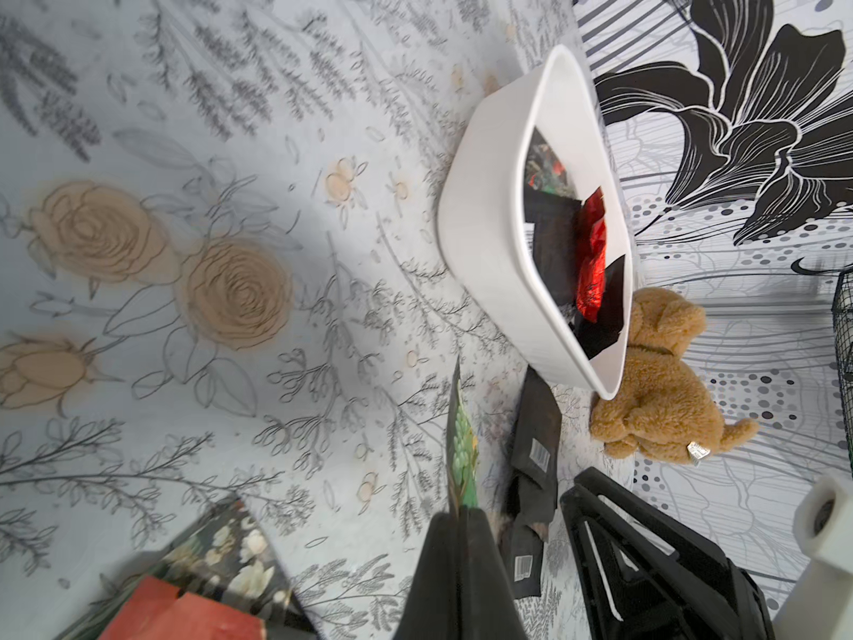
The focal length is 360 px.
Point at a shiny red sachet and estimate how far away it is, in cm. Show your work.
Location: (590, 228)
Opposite edges: (591, 196), (591, 321)
Apparent size = 321 - 196 = 125 px
True size ≈ 10.2 cm
Distance = focal length × true size / apparent size = 360 × 10.2 / 125 = 29.4 cm
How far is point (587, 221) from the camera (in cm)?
29.0
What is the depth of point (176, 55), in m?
0.12
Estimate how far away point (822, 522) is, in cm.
15.3
